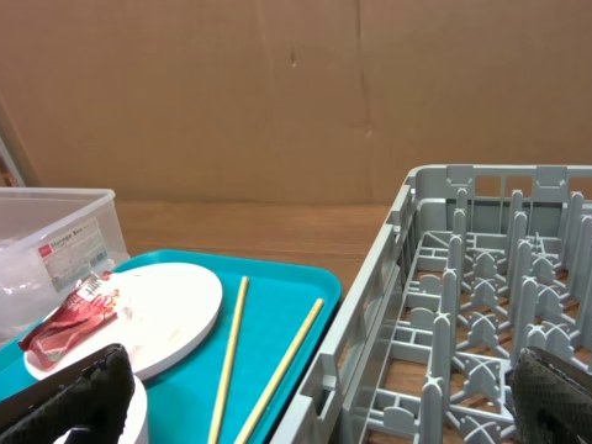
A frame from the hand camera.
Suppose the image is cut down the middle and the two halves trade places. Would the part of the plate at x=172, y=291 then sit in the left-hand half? No
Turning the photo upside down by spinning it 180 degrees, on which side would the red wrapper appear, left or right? Right
